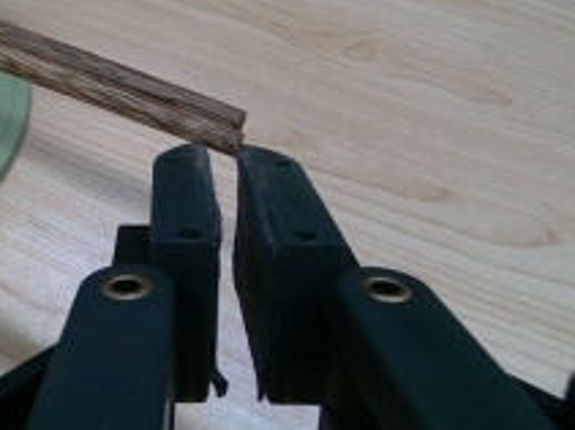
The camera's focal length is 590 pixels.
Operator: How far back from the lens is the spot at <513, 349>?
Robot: Approx. 17.6 centimetres.
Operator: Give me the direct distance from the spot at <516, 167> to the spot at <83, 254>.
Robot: Approx. 14.8 centimetres.
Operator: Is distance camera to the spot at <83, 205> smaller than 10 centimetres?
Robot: Nope.
